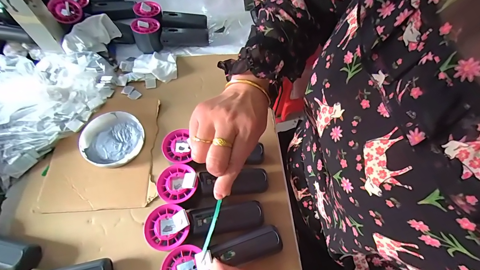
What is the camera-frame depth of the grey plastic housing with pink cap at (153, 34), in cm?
53.2
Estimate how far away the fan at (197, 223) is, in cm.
34.1
